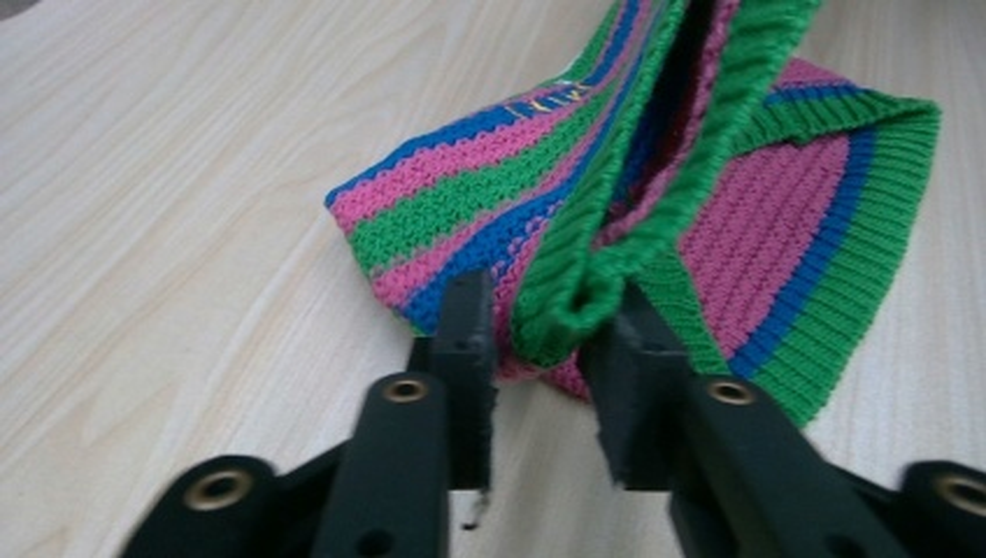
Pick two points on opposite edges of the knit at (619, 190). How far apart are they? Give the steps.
Physical size ≈ 15.7 cm
Endpoints: (380, 162), (911, 225)
Size in the image = √((911 - 380)² + (225 - 162)²) = 535 px
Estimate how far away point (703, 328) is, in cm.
12.5
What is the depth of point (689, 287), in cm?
13.4
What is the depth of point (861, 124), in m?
0.171
